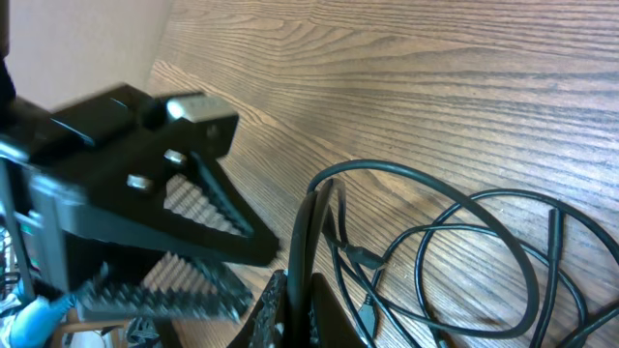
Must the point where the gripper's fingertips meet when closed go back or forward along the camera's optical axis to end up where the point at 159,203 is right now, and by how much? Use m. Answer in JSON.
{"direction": "forward", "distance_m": 0.028}

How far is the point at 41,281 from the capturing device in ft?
0.450

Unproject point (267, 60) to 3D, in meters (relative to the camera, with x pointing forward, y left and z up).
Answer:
(0.437, 0.055, 0.156)

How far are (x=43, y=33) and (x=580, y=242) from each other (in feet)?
2.915

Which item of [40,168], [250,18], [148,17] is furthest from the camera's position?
[148,17]

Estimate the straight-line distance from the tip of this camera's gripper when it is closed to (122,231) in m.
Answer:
0.069

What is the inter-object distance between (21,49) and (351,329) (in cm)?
84.8

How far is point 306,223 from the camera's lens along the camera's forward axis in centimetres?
9.3

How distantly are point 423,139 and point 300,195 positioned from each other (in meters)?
0.146

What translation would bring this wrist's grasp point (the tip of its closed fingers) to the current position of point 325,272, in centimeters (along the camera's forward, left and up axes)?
(21.3, -1.8, -6.3)

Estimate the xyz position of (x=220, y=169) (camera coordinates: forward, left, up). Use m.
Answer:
(0.149, 0.041, 0.001)

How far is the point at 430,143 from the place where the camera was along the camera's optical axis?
25.7cm

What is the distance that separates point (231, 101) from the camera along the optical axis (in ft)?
1.580

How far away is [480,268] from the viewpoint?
218 mm

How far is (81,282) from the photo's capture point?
0.451ft

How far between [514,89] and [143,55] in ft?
2.609

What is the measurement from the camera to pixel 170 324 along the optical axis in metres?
0.490

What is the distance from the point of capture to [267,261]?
13.4cm

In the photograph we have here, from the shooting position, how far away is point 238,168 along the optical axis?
17.31 inches

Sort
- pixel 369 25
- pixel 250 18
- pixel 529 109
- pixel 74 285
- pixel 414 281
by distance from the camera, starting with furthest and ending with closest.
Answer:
1. pixel 250 18
2. pixel 369 25
3. pixel 414 281
4. pixel 529 109
5. pixel 74 285

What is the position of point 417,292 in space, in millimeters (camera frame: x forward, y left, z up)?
(243, -86, -94)

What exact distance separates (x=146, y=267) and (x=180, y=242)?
0.061 metres

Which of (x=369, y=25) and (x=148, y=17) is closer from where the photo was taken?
(x=369, y=25)

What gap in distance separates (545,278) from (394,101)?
0.175 metres

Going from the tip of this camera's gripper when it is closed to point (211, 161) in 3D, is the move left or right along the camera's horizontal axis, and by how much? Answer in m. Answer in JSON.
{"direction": "left", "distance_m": 0.045}

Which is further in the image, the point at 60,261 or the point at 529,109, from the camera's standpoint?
the point at 529,109

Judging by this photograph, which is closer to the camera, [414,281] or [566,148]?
[566,148]
